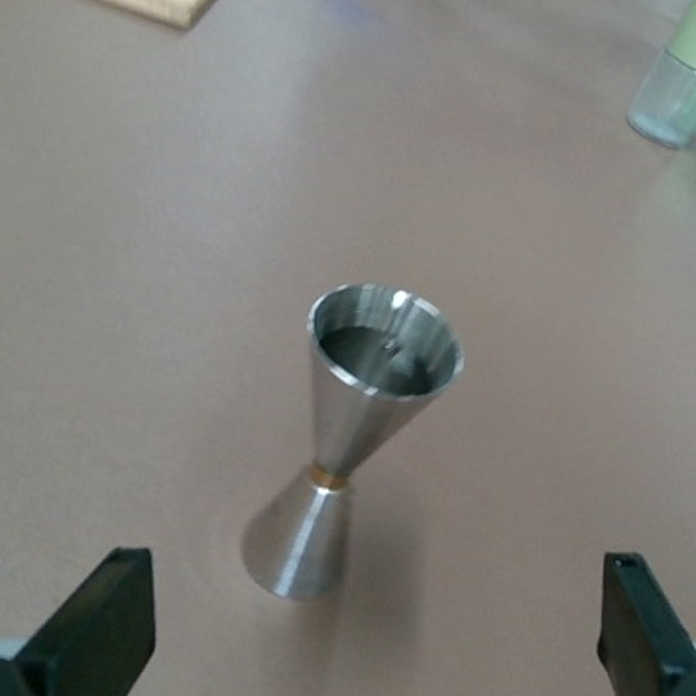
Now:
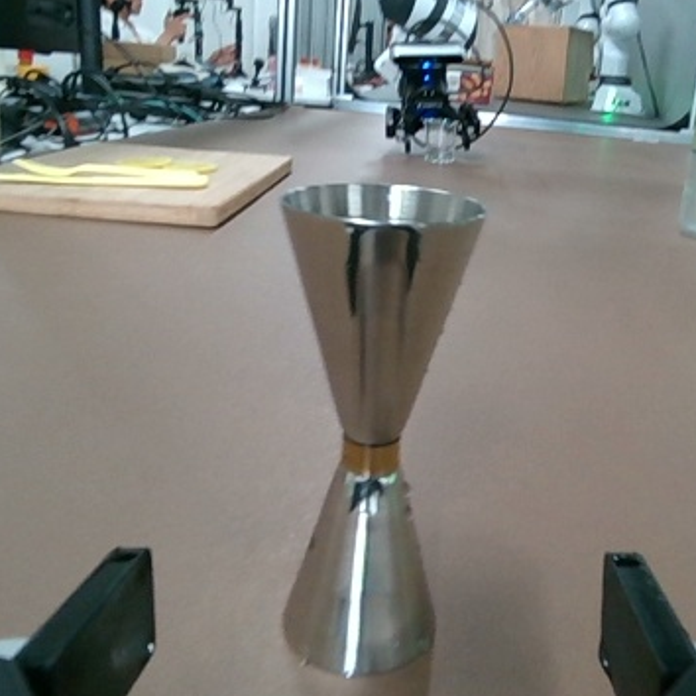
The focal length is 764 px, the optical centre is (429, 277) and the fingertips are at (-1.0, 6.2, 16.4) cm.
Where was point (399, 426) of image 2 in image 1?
[357, 468]
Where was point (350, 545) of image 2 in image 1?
[302, 526]
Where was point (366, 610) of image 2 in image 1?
[305, 564]
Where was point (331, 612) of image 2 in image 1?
[280, 556]
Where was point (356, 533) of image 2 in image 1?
[308, 520]
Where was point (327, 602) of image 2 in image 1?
[279, 555]
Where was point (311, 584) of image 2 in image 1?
[270, 540]
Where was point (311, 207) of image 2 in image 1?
[327, 332]
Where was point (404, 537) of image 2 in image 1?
[340, 522]
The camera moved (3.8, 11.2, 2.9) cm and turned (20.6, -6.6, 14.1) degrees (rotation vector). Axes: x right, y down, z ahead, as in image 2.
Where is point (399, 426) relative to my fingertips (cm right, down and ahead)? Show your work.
Same point in image 1: (357, 468)
Lens distortion: small
Corrected for the turn = (357, 468) rotated by (-20.6, 6.6, -14.1) degrees = (536, 805)
Shift in y = 805 - 426 = 379 px
Pixels from centre = 805 - 277 = 528 px
Depth = (focal length × move down - pixels from centre × move ahead) / shift = (764 × 11.2 - 528 × 2.9) / 379 = (8556.8 - 1531.2) / 379 = 7025.6 / 379 = 18.5 cm
Right of the camera = (x - centre x) × depth / focal length = (399 - 429) × 18.5 / 764 = -0.7 cm
Down from the camera = (y - centre y) × depth / focal length = (426 - 277) × 18.5 / 764 = 3.6 cm
From the fingertips = (right, down, depth) - fingertips = (-0.7, 3.6, 18.5) - (-1.0, 6.2, 16.4) = (0.3, -2.6, 2.1) cm
Between the fingers? no
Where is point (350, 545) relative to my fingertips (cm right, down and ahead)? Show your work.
Same point in image 1: (302, 526)
Lens distortion: small
Corrected for the turn = (302, 526) rotated by (-20.6, 6.6, -14.1) degrees = (490, 900)
Shift in y = 900 - 545 = 355 px
Pixels from centre = 900 - 277 = 623 px
Depth = (focal length × move down - pixels from centre × move ahead) / shift = (764 × 11.2 - 623 × 2.9) / 355 = (8556.8 - 1806.7) / 355 = 6750.1 / 355 = 19.0 cm
Right of the camera = (x - centre x) × depth / focal length = (350 - 429) × 19.0 / 764 = -2.0 cm
Down from the camera = (y - centre y) × depth / focal length = (545 - 277) × 19.0 / 764 = 6.7 cm
From the fingertips = (right, down, depth) - fingertips = (-2.0, 6.7, 19.0) - (-1.0, 6.2, 16.4) = (-1.0, 0.5, 2.6) cm
Between the fingers? no
